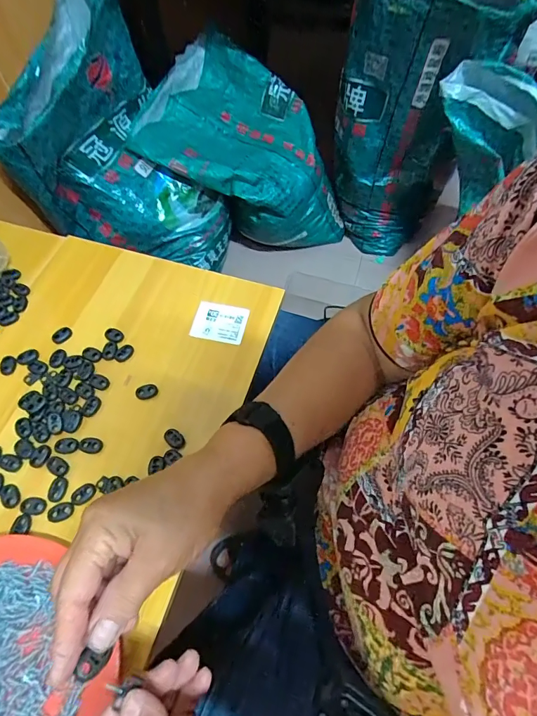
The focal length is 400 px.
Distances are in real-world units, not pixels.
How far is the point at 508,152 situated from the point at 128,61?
817 millimetres

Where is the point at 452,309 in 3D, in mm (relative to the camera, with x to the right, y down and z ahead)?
(116, -30, 253)

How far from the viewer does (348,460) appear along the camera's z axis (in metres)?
0.33

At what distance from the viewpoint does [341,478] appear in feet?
1.06

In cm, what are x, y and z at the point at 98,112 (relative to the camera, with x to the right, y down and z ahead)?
(-36.6, -52.8, 86.3)

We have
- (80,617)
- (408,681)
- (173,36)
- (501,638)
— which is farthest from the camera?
(173,36)

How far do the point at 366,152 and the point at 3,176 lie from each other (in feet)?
2.55

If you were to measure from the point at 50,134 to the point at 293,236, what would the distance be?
61.0 cm

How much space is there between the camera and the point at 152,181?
922mm

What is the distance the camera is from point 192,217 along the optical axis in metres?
0.98

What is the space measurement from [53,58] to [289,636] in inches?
40.24

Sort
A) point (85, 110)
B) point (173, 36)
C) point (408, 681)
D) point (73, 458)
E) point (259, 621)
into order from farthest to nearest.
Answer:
point (173, 36), point (85, 110), point (259, 621), point (73, 458), point (408, 681)

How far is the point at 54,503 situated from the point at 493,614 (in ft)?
1.12

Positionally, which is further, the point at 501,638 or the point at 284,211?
the point at 284,211

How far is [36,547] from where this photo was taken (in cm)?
32.3

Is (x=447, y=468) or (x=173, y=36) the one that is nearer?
(x=447, y=468)

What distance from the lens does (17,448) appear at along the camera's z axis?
383 millimetres

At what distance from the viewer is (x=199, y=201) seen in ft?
3.21

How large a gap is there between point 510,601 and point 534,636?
0.01m

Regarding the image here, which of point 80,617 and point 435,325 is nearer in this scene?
point 80,617

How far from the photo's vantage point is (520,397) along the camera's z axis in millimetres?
194

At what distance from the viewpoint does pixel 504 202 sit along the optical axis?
22.2 cm

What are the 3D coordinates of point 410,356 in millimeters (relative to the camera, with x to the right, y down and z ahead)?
(105, -1, 295)
